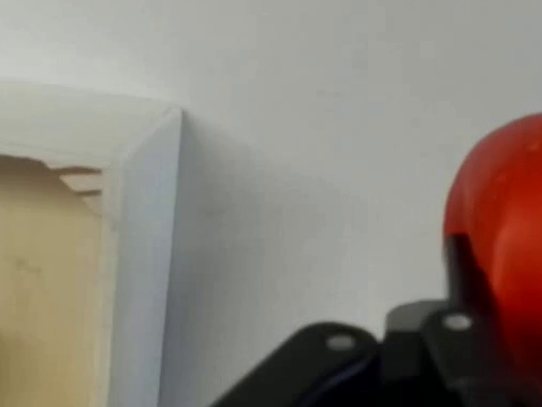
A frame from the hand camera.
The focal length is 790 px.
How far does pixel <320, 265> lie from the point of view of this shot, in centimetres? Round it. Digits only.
26
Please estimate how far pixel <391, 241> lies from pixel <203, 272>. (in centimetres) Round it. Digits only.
6
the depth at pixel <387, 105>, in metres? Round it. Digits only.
0.25
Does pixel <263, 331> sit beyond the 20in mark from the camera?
nope
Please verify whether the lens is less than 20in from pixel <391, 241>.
yep
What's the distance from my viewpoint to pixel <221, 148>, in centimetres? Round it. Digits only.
26
